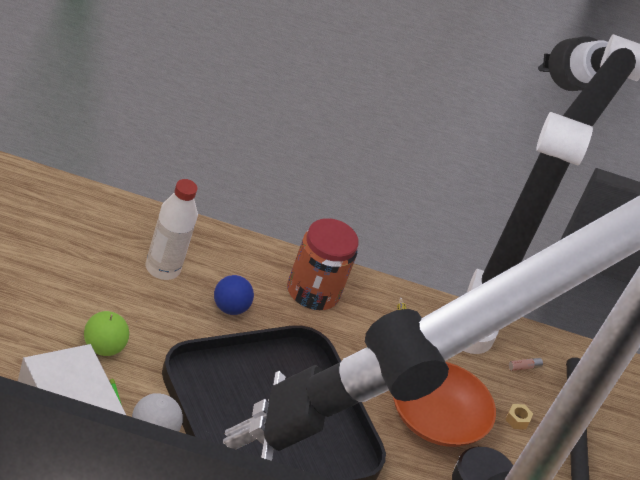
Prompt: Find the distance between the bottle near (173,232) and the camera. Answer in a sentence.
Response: The bottle near (173,232) appears at a camera distance of 2.80 m.

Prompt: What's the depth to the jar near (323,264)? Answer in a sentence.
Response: Seen from the camera, the jar near (323,264) lies at a depth of 2.83 m.

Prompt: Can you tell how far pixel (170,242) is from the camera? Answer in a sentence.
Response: Looking through the camera, pixel (170,242) is about 2.82 m away.

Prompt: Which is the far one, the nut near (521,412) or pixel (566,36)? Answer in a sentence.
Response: Comparing pixel (566,36) and the nut near (521,412), the more distant object is pixel (566,36).

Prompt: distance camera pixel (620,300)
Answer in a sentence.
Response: The depth of pixel (620,300) is 2.33 m.

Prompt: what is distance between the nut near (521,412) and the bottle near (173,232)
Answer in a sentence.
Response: The estimated distance from the bottle near (173,232) to the nut near (521,412) is 0.56 m.

